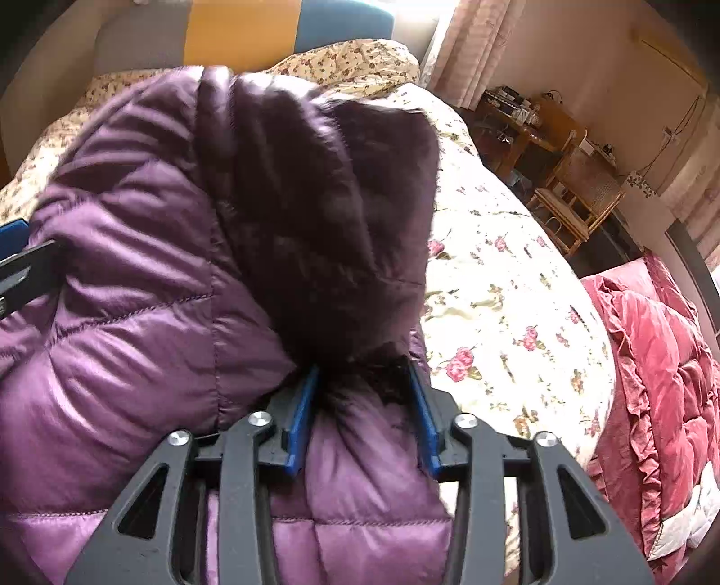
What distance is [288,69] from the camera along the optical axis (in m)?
0.645

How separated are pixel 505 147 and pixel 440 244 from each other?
1434mm

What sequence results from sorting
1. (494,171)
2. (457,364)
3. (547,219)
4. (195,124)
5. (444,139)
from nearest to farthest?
(195,124)
(457,364)
(444,139)
(547,219)
(494,171)

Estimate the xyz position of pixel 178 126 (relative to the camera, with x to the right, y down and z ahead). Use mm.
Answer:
(-60, -59, 64)

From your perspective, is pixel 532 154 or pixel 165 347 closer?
pixel 165 347

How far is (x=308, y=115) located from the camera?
0.212ft

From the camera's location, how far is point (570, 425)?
171 mm

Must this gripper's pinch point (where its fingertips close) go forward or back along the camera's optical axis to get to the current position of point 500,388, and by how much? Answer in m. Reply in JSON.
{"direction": "forward", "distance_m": 0.046}

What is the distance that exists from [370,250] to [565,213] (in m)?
1.471

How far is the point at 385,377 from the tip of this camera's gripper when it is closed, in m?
0.023

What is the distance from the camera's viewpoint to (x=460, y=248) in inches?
10.10

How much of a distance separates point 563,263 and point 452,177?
7.92 inches

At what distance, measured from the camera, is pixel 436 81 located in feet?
3.132

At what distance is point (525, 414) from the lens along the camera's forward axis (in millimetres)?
167

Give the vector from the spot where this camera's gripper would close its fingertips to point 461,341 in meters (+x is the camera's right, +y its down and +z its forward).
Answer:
(0.074, -0.008, 0.062)

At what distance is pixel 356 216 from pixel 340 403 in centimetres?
6.6

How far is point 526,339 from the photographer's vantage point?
21.1 cm

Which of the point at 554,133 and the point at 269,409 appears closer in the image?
the point at 269,409

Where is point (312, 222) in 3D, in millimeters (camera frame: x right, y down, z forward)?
(-14, -24, 79)

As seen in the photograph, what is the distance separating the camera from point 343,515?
6.9cm

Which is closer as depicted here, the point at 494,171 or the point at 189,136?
the point at 189,136

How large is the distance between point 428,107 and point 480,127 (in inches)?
31.46

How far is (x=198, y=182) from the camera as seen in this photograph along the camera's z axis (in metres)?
0.073

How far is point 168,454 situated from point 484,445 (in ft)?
0.283

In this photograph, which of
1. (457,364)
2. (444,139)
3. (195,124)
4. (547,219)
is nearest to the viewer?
(195,124)

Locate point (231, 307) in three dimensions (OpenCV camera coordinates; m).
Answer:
(-0.041, 0.002, 0.084)

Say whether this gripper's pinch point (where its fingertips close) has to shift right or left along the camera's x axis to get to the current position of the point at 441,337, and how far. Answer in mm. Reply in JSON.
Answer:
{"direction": "right", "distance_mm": 58}
